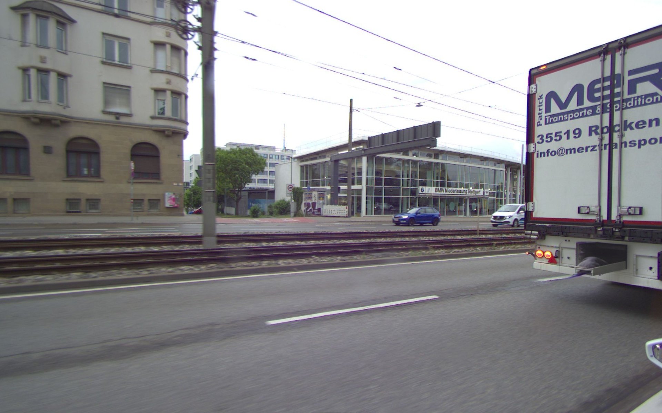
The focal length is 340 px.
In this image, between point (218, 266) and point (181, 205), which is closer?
point (218, 266)

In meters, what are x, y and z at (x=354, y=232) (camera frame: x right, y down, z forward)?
(0.92, 0.97, 14.63)

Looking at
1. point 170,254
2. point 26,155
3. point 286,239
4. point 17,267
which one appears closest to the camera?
point 17,267

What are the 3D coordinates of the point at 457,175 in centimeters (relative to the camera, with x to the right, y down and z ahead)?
(1605, -422, 4416)

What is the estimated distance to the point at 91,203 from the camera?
23.2 m

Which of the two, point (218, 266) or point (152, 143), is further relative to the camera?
point (152, 143)

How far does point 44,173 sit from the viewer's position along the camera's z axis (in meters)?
21.5

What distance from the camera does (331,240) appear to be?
11641 millimetres

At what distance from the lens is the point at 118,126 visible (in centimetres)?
2336

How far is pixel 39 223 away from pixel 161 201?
8.26m

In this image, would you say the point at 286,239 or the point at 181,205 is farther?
the point at 181,205

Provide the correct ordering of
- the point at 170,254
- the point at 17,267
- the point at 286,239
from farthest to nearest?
the point at 286,239, the point at 170,254, the point at 17,267

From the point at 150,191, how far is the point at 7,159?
26.0 ft

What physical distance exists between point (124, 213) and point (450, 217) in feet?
98.2

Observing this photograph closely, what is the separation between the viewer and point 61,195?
22.0 m

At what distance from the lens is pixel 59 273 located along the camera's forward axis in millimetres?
6240

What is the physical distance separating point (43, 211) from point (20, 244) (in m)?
15.8

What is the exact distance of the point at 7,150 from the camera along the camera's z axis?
20780 mm

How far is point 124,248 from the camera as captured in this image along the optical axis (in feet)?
30.2

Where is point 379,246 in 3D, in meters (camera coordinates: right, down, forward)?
(1.45, 1.16, 10.86)

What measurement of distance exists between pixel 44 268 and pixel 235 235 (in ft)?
20.2

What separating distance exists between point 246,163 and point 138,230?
41.7m

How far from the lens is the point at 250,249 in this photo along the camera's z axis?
9792mm
